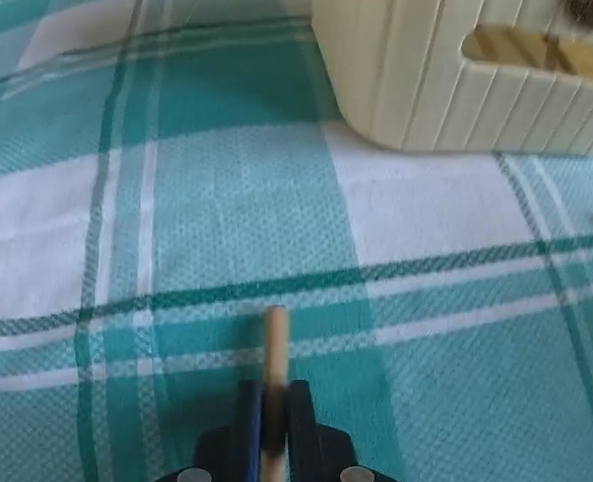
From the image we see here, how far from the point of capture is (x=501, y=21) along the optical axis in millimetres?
121

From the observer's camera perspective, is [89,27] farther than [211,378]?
Yes

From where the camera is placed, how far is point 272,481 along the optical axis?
0.109 metres

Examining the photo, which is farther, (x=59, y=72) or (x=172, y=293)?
(x=59, y=72)

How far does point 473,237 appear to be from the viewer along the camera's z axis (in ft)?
0.518

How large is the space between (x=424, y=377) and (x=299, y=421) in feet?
0.171

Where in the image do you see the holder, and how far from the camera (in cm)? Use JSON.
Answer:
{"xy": [448, 31], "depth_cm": 12.6}

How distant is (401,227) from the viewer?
159mm

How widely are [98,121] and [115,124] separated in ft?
0.035

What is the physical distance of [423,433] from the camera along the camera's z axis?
120 millimetres

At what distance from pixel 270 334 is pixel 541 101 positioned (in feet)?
0.470

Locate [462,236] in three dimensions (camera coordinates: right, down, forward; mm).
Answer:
(64, -3, 158)

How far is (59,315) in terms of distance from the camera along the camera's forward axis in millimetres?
136

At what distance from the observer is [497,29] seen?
0.124 metres

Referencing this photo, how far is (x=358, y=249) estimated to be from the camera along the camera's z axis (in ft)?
0.505

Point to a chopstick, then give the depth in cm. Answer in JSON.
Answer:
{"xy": [272, 360], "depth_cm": 12.6}

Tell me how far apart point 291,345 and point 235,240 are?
4.4 cm

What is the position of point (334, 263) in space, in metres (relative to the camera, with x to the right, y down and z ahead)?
(0.013, 0.008, 0.150)
